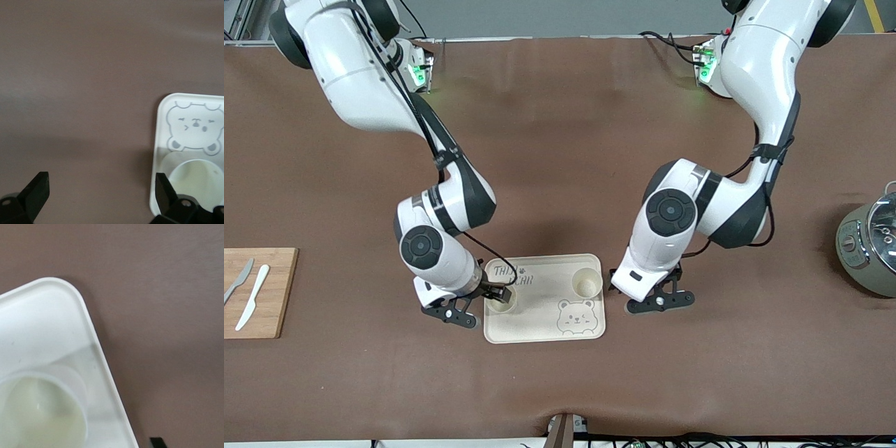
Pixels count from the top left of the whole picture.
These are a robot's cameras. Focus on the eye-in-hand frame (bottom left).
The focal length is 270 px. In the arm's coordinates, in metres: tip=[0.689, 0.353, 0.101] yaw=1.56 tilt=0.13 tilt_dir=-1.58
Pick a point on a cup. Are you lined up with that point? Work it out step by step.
Cup: pixel (32, 426)
Going straight down, the gripper lands at: (90, 397)
Error right in the picture ≈ -0.055 m
Error up in the picture ≈ -0.027 m
Picture right, in the arm's axes = (cos(yaw), sin(yaw)) = (cos(1.56), sin(1.56)) = (0.011, 1.000)
Picture up, in the arm's axes = (-sin(yaw), cos(yaw)) = (-1.000, 0.011)
Move = error right × picture right + error up × picture up = -0.055 × (0.011, 1.000) + (-0.027) × (-1.000, 0.011) = (0.026, -0.055) m
New position = tip + move = (0.689, 0.353) + (0.026, -0.055) = (0.715, 0.298) m
Length of the move = √(0.026² + (-0.055)²) = 0.061 m
Lined up (within 0.02 m)? 0.061 ≥ 0.02, so no
